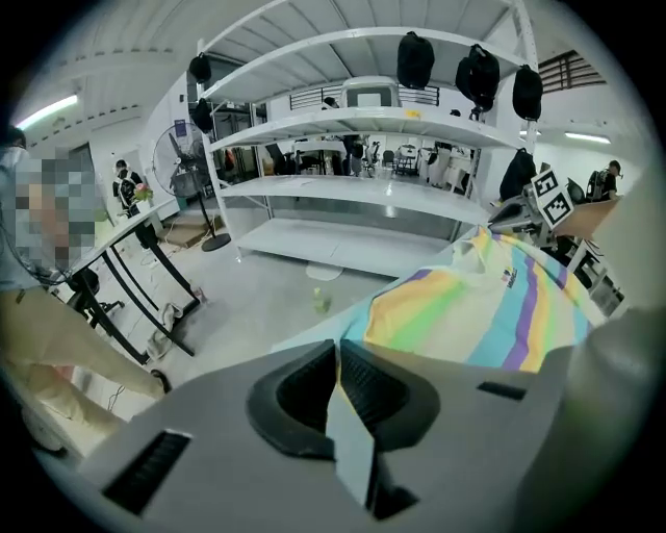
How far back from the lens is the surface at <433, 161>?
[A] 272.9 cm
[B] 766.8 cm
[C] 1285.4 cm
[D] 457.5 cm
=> A
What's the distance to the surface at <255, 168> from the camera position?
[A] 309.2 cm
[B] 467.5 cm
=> B
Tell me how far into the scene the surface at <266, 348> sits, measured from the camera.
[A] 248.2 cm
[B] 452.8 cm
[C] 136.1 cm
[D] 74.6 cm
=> D
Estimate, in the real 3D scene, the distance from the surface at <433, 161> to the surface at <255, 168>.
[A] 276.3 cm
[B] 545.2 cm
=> B
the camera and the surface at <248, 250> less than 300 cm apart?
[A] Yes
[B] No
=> A
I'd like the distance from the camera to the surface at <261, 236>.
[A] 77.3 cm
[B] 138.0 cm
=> B
